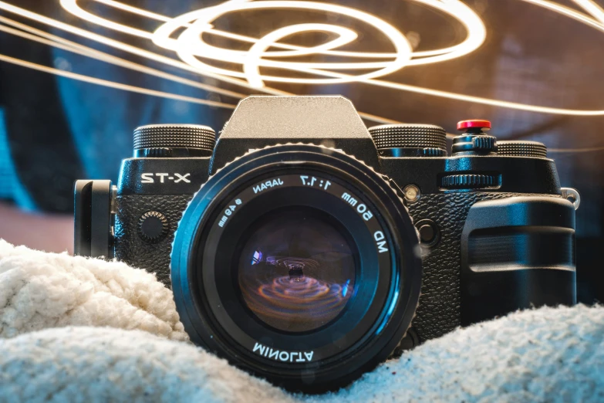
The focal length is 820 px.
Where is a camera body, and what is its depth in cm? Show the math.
Location: (441, 193)
Opposite edges: (79, 181), (572, 228)
Span in pixels = √((572 - 79)² + (228 - 181)²) = 495 px
Physical span ≈ 14.6 cm
Distance from the camera = focal length × physical span / span in pixels = 820 × 14.6 / 495 = 24.2 cm
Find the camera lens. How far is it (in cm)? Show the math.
Location: (298, 267)
Opposite edges: (182, 218), (413, 313)
Span in pixels = √((413 - 182)² + (313 - 218)²) = 250 px
Physical span ≈ 6.5 cm
Distance from the camera = focal length × physical span / span in pixels = 820 × 6.5 / 250 = 21.3 cm
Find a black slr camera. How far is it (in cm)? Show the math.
Location: (333, 231)
Opposite edges: (79, 224), (572, 239)
Span in pixels = √((572 - 79)² + (239 - 224)²) = 493 px
Physical span ≈ 13.9 cm
Distance from the camera = focal length × physical span / span in pixels = 820 × 13.9 / 493 = 23.1 cm
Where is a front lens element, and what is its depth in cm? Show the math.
Location: (296, 269)
Opposite edges: (288, 330), (304, 208)
Span in pixels = √((304 - 288)² + (330 - 208)²) = 123 px
Physical span ≈ 3.3 cm
Distance from the camera = focal length × physical span / span in pixels = 820 × 3.3 / 123 = 22.0 cm
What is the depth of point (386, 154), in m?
0.25
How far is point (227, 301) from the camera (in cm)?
21.6
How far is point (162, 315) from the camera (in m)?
0.23
